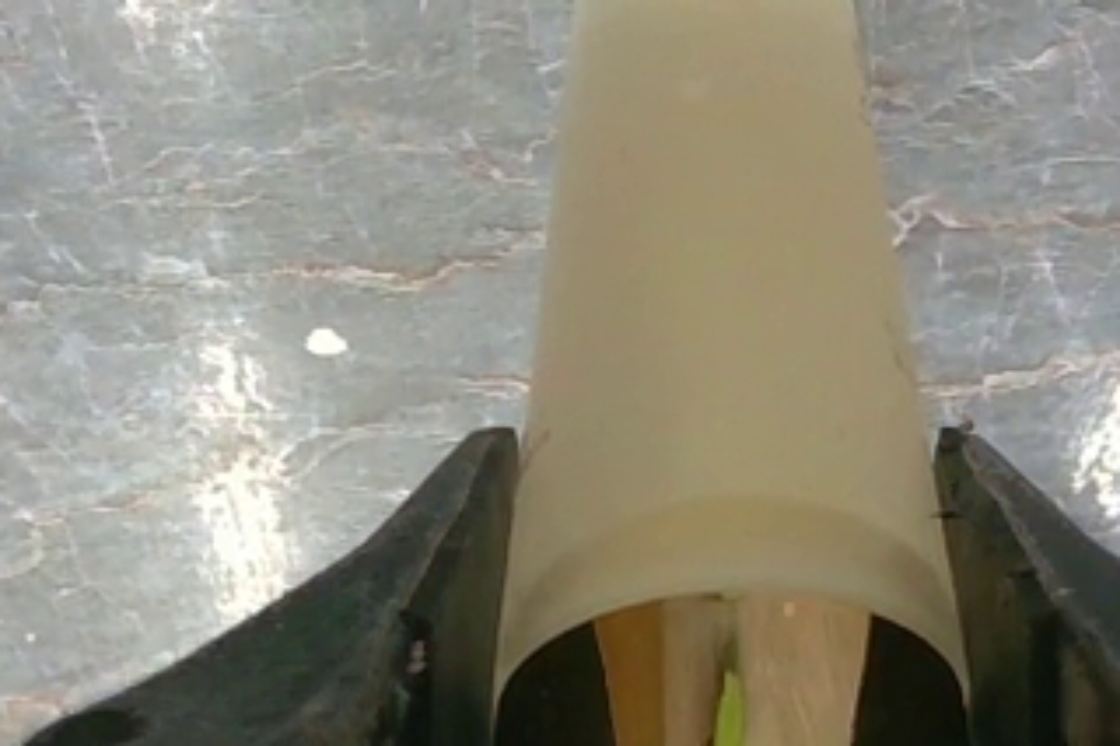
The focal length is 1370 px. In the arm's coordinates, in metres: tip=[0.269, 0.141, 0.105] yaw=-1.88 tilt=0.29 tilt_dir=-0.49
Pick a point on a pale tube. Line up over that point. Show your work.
Pale tube: pixel (726, 415)
Spot straight below the gripper: (701, 85)
Offset right in the picture ≈ -0.001 m
Offset up in the picture ≈ 0.023 m (as if seen from straight overhead; perspective puts the point's pixel below the landing spot)
Picture right, in the arm's axes = (cos(yaw), sin(yaw)) = (cos(-1.88), sin(-1.88)) = (-0.304, -0.953)
Picture up, in the arm's axes = (-sin(yaw), cos(yaw)) = (0.953, -0.304)
Move = offset right * picture right + offset up * picture up = -0.001 * (-0.304, -0.953) + 0.023 * (0.953, -0.304) = (0.022, -0.006) m
New position = tip + move = (0.269, 0.141) + (0.022, -0.006) = (0.291, 0.135) m
Length of the move = sqrt(0.022^2 + (-0.006)^2) = 0.023 m
Lined up already (within 0.02 m)? 0.023 >= 0.02, so no
